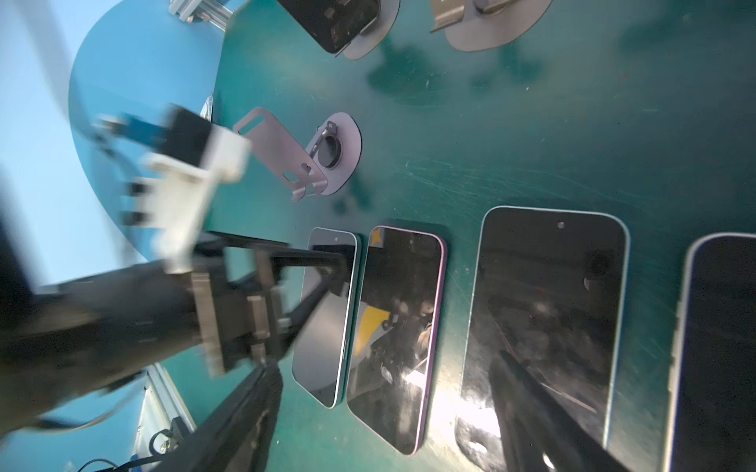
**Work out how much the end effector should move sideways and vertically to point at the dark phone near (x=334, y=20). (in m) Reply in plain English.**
Slide 0.038 metres left and 0.129 metres up.

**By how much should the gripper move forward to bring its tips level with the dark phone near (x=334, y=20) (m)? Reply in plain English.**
Still 0.235 metres.

